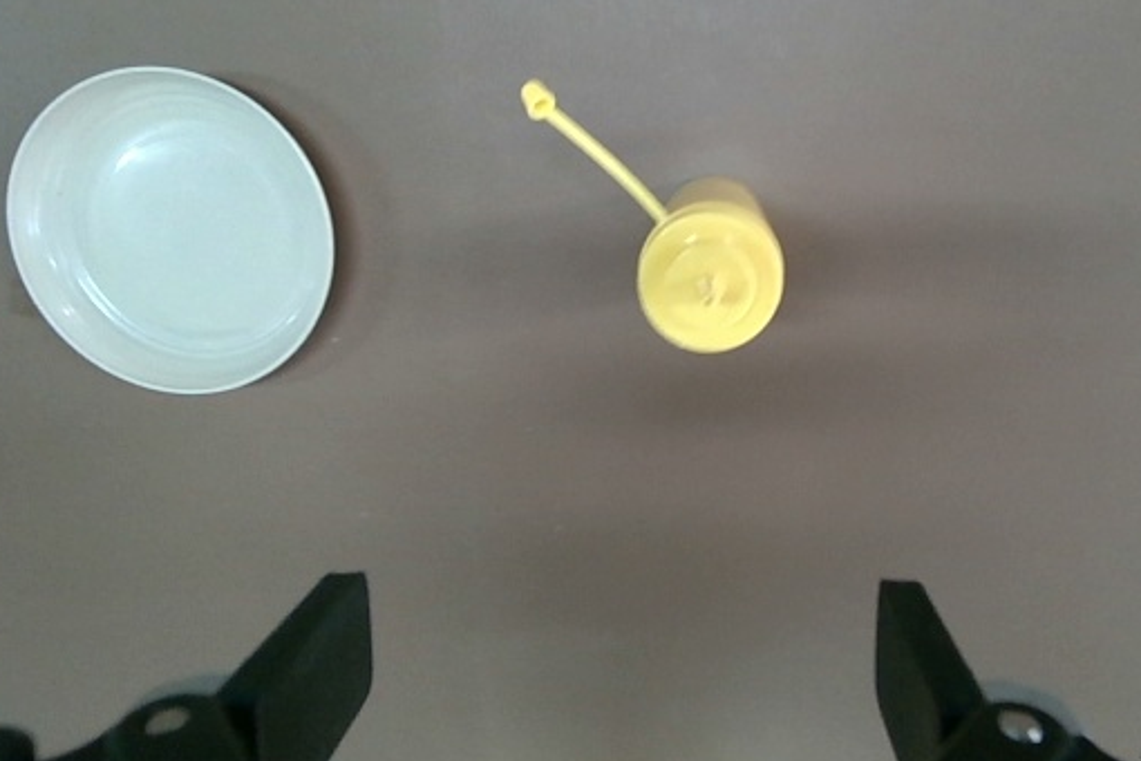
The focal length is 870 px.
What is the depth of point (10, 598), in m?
0.599
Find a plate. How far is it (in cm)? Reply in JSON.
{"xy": [168, 213], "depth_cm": 53.2}
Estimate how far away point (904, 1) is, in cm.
49.8
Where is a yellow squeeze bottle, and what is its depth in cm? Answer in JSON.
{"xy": [710, 260], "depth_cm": 36.4}
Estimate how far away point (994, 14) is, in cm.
49.8
